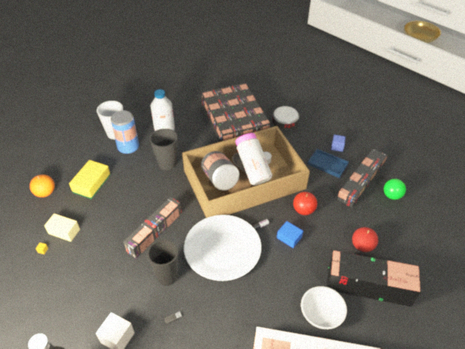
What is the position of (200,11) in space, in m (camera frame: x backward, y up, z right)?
(-1.980, 0.711, -0.141)

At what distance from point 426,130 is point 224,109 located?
2.160 ft

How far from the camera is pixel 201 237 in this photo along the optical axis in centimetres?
118.1

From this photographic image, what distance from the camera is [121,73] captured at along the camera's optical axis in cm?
167.1

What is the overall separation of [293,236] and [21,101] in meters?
1.050

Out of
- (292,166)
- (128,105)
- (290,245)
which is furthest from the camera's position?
(128,105)

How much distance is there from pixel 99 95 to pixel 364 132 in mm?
909

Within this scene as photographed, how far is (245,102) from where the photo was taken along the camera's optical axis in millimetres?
1463

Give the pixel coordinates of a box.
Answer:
(362, 177)

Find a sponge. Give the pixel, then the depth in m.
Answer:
(90, 179), 1.272 m

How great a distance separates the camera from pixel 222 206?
1.206 metres

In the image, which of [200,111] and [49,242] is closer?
[49,242]

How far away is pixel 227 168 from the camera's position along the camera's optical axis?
1.191 meters

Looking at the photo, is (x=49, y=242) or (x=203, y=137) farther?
(x=203, y=137)

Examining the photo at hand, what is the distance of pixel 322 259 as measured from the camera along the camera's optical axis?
3.770 ft

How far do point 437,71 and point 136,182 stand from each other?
111.5cm

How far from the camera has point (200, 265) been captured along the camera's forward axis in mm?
1120

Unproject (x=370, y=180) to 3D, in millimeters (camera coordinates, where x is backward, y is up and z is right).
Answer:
(-1310, -18, 399)

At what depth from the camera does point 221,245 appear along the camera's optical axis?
3.840 ft
